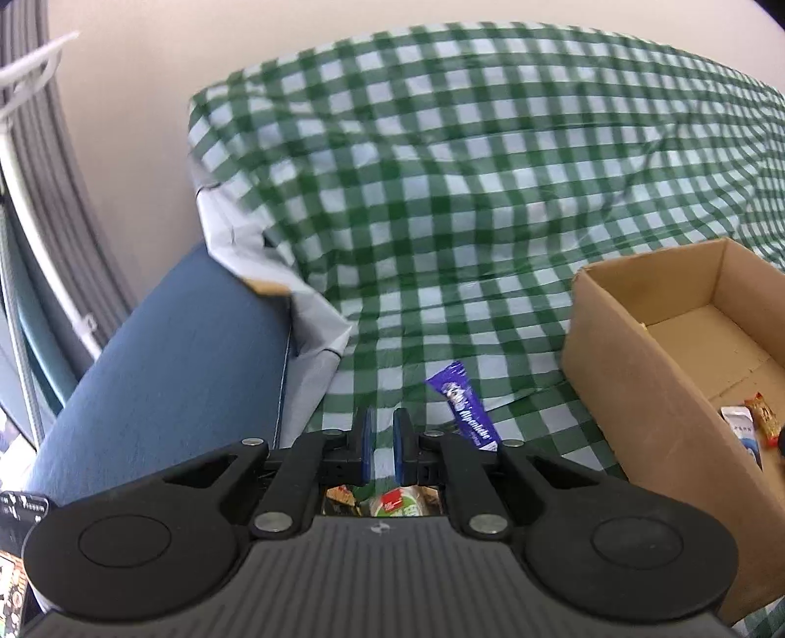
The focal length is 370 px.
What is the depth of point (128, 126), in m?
0.550
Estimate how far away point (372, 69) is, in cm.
44.6
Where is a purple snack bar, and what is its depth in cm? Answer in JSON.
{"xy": [464, 408], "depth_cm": 29.0}
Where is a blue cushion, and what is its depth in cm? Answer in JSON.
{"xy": [172, 368], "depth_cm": 26.0}
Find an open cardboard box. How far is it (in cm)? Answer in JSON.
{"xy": [633, 373], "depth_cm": 23.8}
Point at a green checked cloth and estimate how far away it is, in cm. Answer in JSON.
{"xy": [491, 197], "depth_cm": 48.7}
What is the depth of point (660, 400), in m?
0.204
